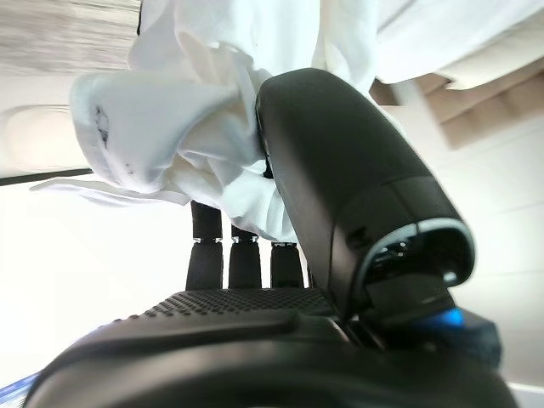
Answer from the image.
camera range to the surface at (430, 325) ... 4.5cm
